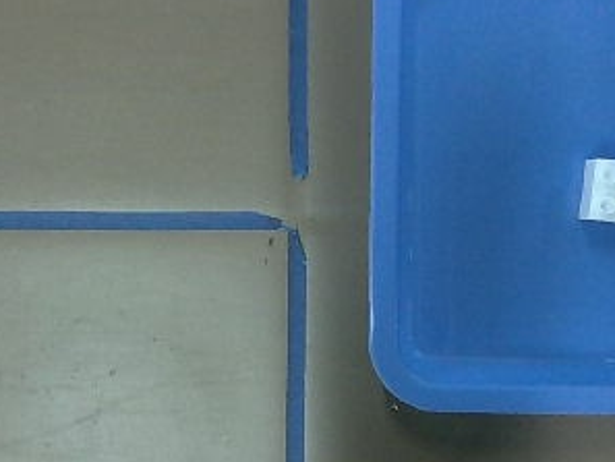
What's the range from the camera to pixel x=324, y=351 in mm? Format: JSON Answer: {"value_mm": 527}
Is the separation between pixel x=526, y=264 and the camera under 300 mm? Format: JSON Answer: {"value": false}
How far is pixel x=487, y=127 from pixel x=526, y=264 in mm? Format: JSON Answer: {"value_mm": 78}
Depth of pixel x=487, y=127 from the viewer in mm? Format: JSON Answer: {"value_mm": 524}
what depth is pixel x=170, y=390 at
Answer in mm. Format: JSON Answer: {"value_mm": 529}
